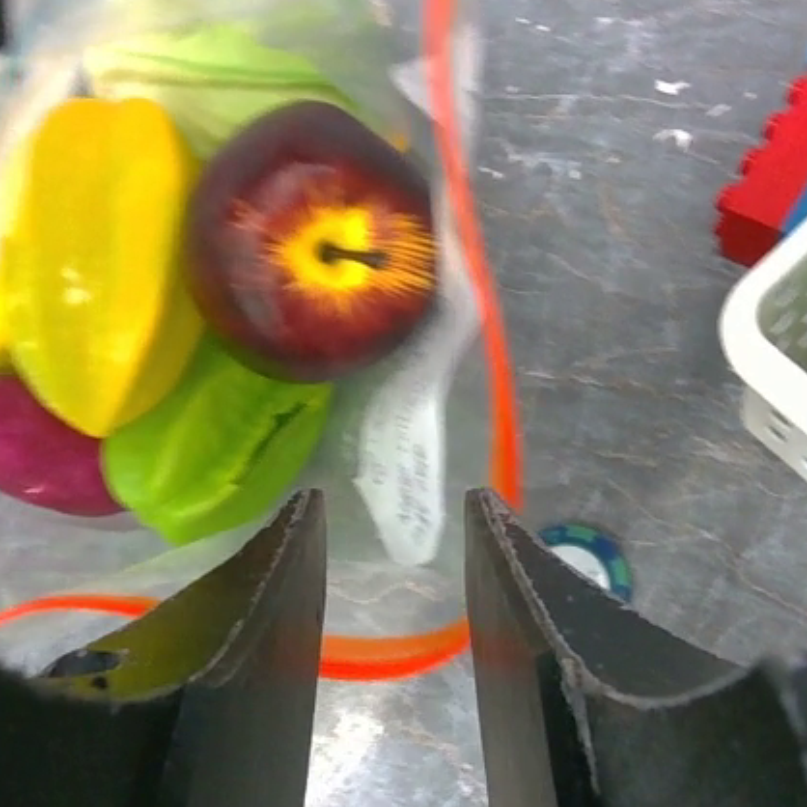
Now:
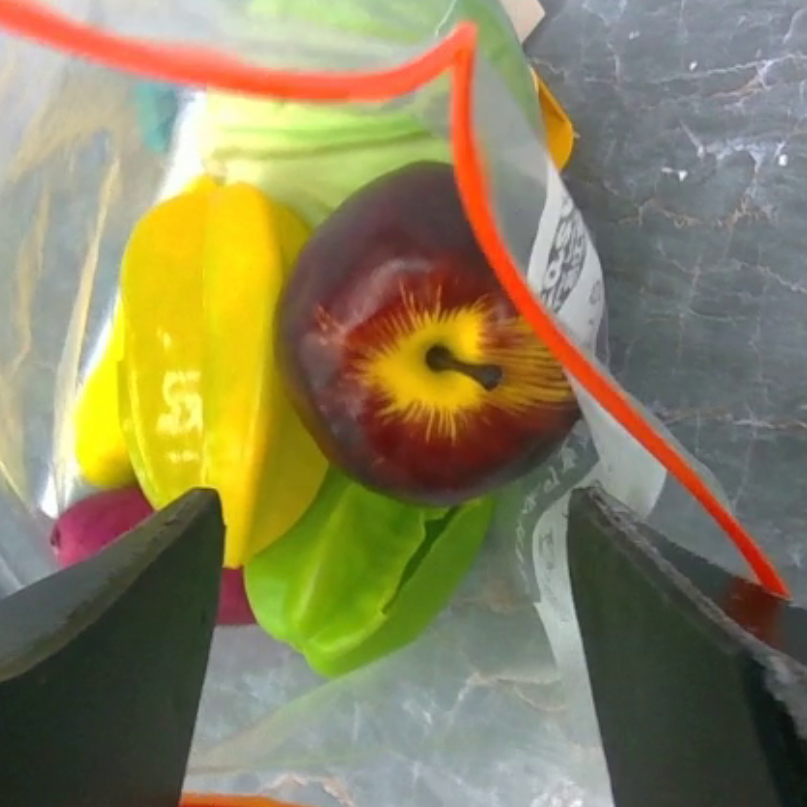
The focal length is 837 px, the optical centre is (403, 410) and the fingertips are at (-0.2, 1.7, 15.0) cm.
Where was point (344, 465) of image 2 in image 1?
[237, 339]
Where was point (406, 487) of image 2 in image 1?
[296, 358]
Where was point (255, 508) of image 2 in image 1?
[132, 385]
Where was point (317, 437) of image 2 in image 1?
[211, 315]
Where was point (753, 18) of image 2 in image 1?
[561, 60]
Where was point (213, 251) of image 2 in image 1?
[115, 152]
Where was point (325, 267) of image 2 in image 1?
[239, 167]
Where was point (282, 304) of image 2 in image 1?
[188, 198]
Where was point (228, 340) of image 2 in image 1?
[129, 228]
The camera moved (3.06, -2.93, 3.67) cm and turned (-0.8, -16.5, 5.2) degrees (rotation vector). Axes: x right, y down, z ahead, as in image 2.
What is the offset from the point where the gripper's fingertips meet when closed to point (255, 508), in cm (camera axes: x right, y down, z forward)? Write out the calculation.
Same point in image 1: (132, 385)
Lens distortion: small
Corrected for the turn = (132, 385) rotated by (0.8, 16.5, -5.2) degrees = (380, 388)
Shift in x = 380 - 255 = 125 px
Pixels from centre = 380 - 403 = -23 px
Depth = (focal length · move right - pixels from centre · move ahead) / shift = (837 · 3.06 - (-23) · 3.67) / 125 = (2561.22 - (-84.41)) / 125 = 2645.63 / 125 = 21.2 cm
Right of the camera = (x - centre x) · depth / focal length = (255 - 403) · 21.2 / 837 = -3.7 cm
Down from the camera = (y - centre y) · depth / focal length = (508 - 410) · 21.2 / 837 = 2.5 cm
From the fingertips = (right, down, depth) - fingertips = (-3.7, 2.5, 21.2) - (-0.2, 1.7, 15.0) = (-3.5, 0.8, 6.2) cm
If I closed now, would that point be between the fingertips? no
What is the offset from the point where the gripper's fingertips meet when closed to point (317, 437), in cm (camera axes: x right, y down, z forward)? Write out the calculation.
Same point in image 1: (211, 315)
Lens distortion: small
Corrected for the turn = (211, 315) rotated by (0.8, 16.5, -5.2) degrees = (447, 312)
Shift in x = 447 - 317 = 130 px
Pixels from centre = 447 - 403 = 44 px
Depth = (focal length · move right - pixels from centre · move ahead) / shift = (837 · 3.06 - 44 · 3.67) / 130 = (2561.22 - 161.48) / 130 = 2399.74 / 130 = 18.5 cm
Right of the camera = (x - centre x) · depth / focal length = (317 - 403) · 18.5 / 837 = -1.9 cm
Down from the camera = (y - centre y) · depth / focal length = (437 - 410) · 18.5 / 837 = 0.6 cm
From the fingertips = (right, down, depth) - fingertips = (-1.9, 0.6, 18.5) - (-0.2, 1.7, 15.0) = (-1.7, -1.1, 3.5) cm
If I closed now, would that point be between the fingertips? no
